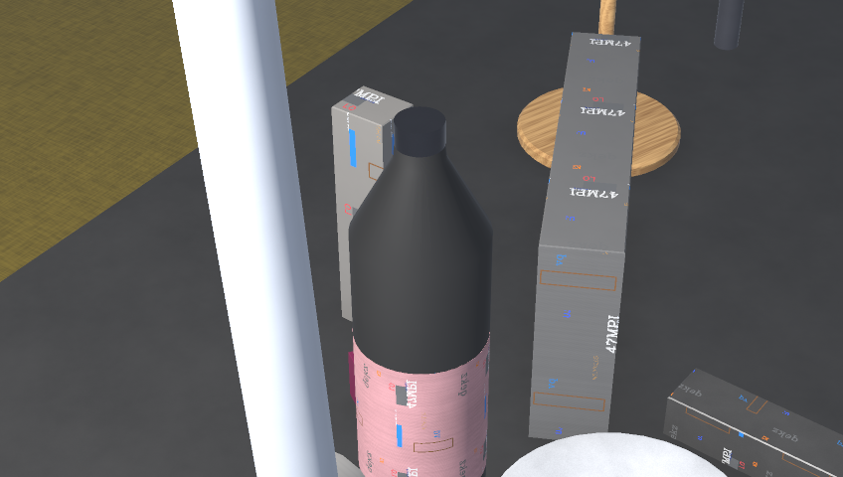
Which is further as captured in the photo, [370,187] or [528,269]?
[528,269]

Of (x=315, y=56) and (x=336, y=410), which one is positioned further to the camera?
(x=315, y=56)

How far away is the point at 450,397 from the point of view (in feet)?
2.919

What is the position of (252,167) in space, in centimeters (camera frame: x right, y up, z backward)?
(-8.0, 3.4, -67.0)

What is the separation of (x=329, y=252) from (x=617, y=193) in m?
0.328

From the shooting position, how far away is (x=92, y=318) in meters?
1.162

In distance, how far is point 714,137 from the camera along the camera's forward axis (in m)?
1.379

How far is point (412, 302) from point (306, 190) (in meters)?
0.488

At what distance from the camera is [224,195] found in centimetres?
68.1

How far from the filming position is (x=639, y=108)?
4.580 ft

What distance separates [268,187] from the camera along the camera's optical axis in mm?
678

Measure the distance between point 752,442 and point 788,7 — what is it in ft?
2.452

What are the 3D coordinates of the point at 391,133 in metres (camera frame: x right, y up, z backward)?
(-0.022, 0.076, -1.033)

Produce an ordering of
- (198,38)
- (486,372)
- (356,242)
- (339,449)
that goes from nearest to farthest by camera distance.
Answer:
(198,38) → (356,242) → (486,372) → (339,449)

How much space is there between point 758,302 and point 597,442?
23.3 cm

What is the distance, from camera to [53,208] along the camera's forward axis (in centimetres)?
236.4

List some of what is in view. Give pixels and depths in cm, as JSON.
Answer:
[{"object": "box", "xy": [585, 239], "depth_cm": 94.7}]

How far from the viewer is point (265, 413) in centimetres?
75.7
